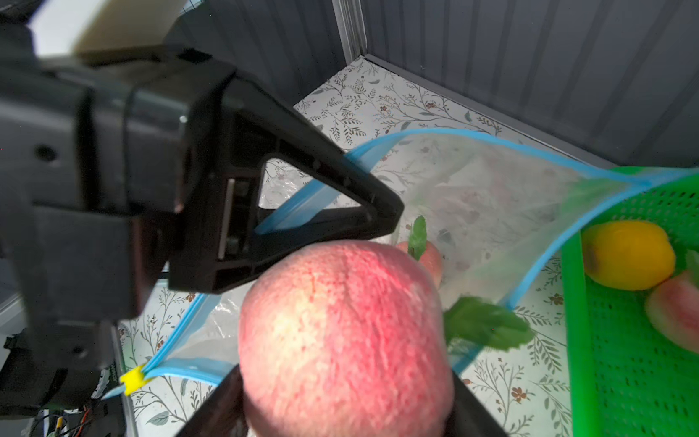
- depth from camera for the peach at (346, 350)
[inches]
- From the look of it, the peach at (346, 350) is 2.6 in from the camera.
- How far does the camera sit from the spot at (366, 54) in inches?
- In camera coordinates, the spot at (366, 54) has a depth of 28.6 in.
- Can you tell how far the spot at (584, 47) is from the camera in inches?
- From the look of it, the spot at (584, 47) is 14.4 in from the camera.
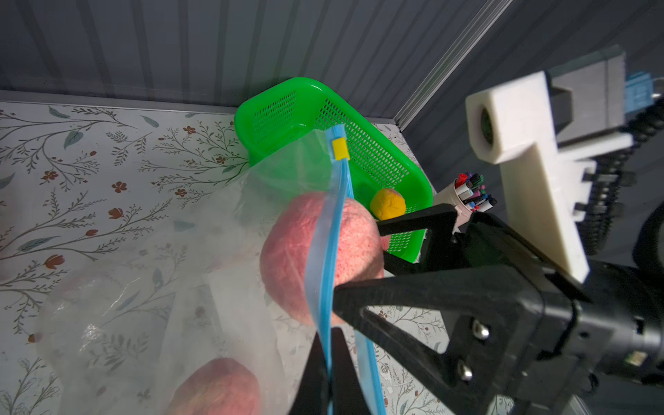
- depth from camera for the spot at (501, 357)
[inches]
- From the look of it, the spot at (501, 357) is 3.2 in from the camera.
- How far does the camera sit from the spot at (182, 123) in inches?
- In camera coordinates, the spot at (182, 123) has a depth of 16.7 in.
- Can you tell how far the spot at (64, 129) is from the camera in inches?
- From the look of it, the spot at (64, 129) is 13.2 in from the camera.
